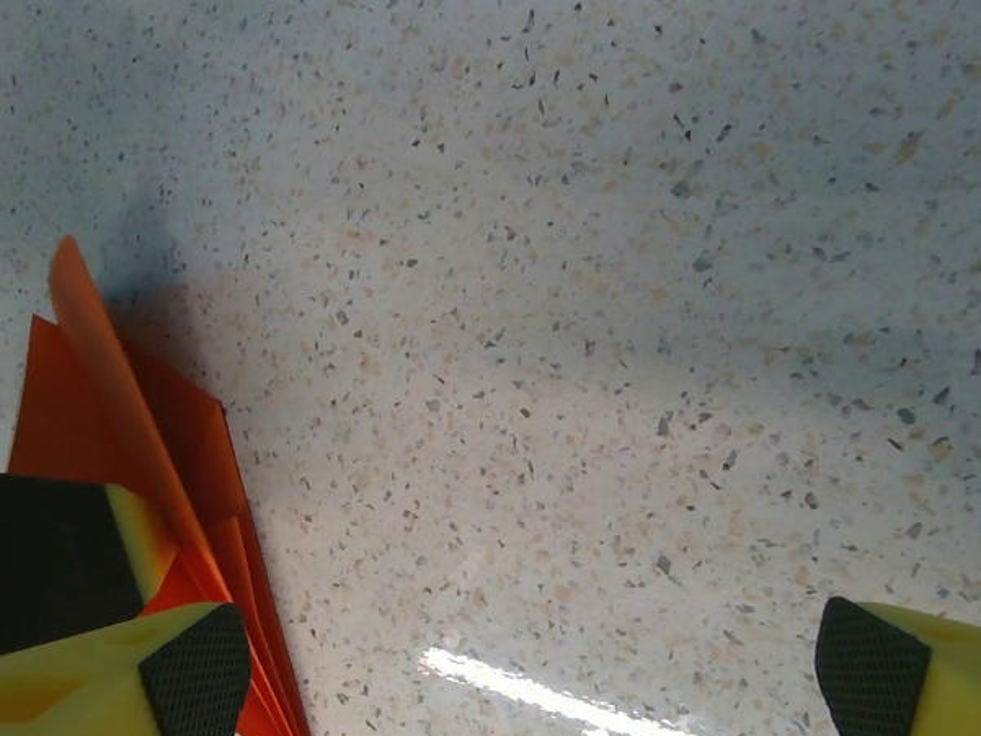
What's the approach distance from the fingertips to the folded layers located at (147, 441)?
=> 105 millimetres
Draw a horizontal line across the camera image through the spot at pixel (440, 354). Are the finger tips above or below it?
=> below
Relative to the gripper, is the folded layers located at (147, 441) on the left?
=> yes
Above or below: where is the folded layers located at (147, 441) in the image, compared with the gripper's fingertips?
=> above
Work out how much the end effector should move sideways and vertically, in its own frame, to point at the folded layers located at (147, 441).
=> 121 millimetres left / 29 millimetres down
